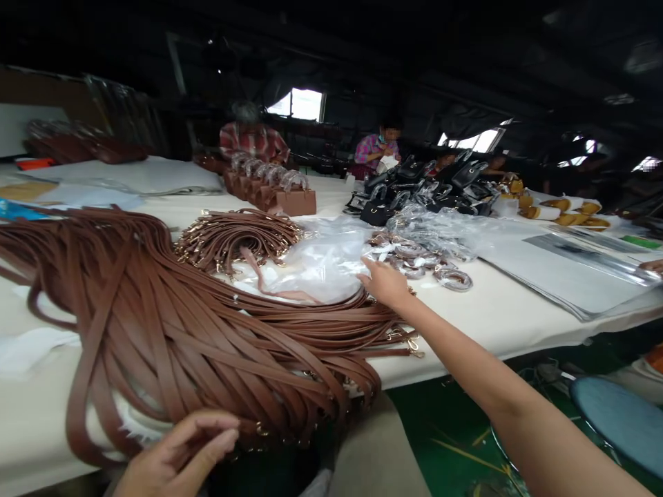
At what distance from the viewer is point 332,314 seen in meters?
0.41

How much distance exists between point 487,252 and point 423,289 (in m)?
0.47

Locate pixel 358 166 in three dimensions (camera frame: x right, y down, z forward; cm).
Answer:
(24.8, -96.2, 188.5)

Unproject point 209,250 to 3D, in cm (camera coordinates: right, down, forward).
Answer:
(-29.6, 0.6, 56.0)

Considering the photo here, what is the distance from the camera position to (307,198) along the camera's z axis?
0.92m

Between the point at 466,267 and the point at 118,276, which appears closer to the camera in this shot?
the point at 118,276

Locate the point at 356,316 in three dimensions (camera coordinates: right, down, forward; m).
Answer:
(0.049, 0.169, 0.405)

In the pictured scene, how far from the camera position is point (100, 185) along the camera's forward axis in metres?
0.87

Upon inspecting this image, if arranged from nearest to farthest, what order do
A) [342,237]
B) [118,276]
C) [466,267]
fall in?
[118,276] → [342,237] → [466,267]

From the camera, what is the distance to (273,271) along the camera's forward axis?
57.5cm

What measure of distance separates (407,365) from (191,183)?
1.31 metres

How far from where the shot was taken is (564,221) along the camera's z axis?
1.59 m

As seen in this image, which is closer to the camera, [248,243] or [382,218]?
[248,243]

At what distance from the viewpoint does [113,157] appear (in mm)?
1170

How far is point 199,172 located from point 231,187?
36.7 cm

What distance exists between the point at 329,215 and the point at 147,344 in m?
0.78

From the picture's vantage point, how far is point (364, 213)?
0.92 metres

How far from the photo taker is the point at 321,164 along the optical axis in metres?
2.91

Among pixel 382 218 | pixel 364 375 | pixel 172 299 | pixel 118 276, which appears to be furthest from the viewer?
pixel 382 218

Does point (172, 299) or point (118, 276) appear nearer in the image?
point (172, 299)

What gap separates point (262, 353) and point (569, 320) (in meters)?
0.80

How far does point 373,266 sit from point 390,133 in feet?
5.40

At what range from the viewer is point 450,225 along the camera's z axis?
2.419ft
